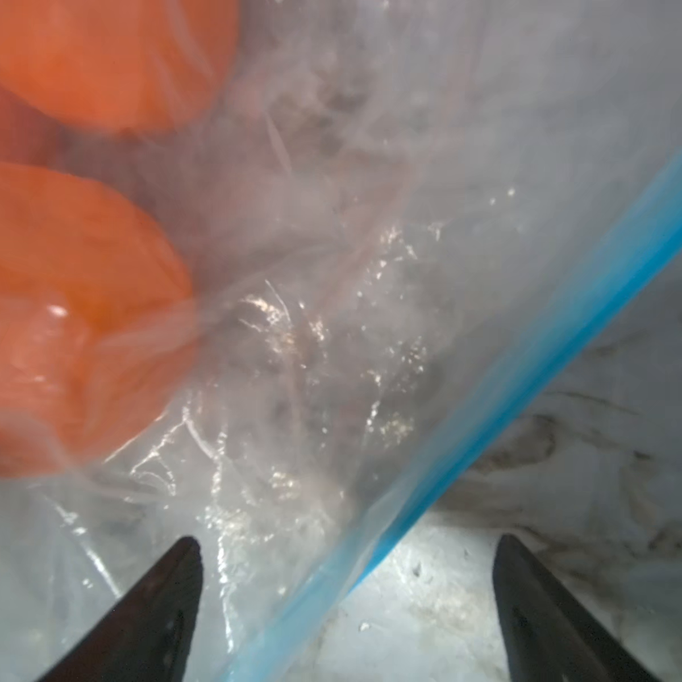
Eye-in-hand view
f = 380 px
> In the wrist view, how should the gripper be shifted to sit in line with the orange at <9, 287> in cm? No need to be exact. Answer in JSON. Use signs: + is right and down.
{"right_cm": -6, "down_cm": -6}
